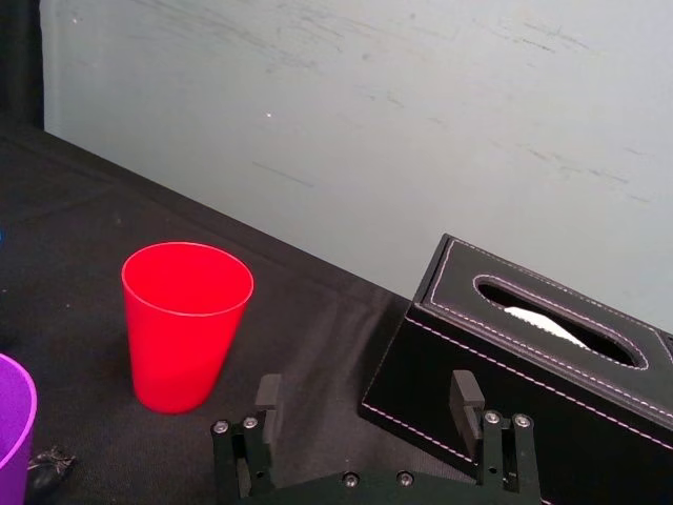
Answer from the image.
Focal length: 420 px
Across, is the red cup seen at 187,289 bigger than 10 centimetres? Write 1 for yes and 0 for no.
0
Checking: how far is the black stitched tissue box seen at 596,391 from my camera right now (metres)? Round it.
Around 0.21 metres.
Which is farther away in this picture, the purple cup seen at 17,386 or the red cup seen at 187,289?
The red cup.
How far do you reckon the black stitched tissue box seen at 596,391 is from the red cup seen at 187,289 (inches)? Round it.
Around 9 inches.
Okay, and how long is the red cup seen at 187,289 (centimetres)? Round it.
Around 9 centimetres.
